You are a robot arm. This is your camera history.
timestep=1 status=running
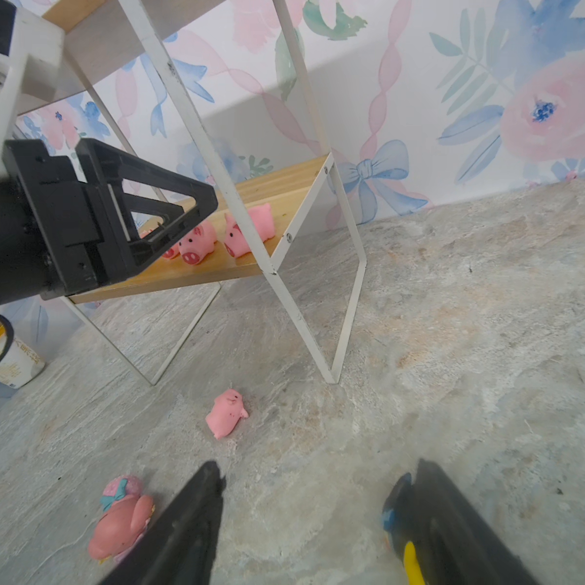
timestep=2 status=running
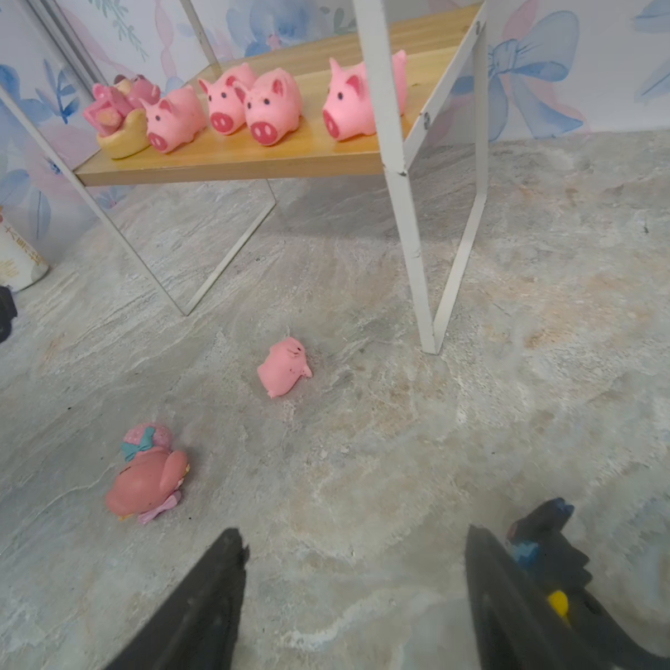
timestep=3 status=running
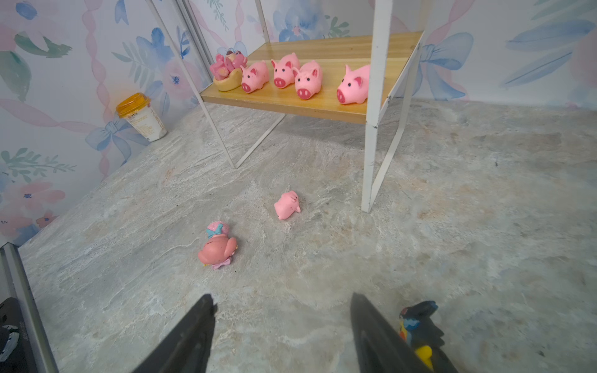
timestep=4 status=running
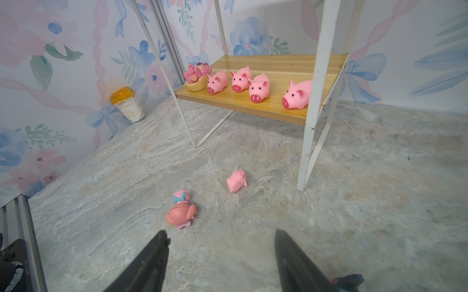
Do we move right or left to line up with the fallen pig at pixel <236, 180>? right
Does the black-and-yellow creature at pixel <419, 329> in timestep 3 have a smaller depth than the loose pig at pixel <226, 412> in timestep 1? yes
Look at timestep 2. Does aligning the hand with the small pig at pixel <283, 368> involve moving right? no
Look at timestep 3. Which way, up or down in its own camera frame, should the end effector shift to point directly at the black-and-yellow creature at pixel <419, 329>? down
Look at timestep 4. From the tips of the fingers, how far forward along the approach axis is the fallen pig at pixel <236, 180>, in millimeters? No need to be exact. 204 millimetres
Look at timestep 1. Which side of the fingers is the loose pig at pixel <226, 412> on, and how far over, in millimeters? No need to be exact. 105 millimetres to the left
